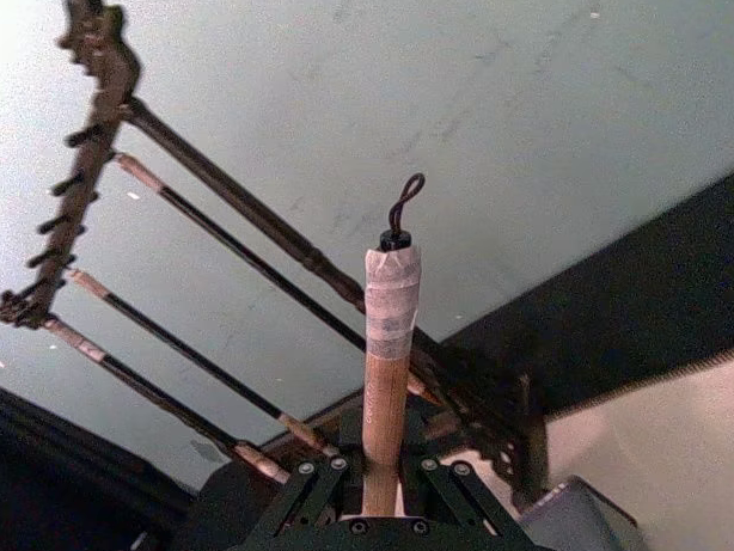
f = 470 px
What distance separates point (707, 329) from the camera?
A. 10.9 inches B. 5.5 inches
A. 10.9 inches
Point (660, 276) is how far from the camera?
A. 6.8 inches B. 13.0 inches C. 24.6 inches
B. 13.0 inches
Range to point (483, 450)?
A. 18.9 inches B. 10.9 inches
B. 10.9 inches
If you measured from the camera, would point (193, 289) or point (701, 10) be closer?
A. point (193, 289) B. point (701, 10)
B. point (701, 10)
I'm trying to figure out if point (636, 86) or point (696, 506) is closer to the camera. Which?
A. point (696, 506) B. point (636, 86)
A. point (696, 506)
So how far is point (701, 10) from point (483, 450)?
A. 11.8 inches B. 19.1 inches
A. 11.8 inches
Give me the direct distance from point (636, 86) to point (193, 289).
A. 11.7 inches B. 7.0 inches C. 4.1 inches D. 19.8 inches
D. 19.8 inches
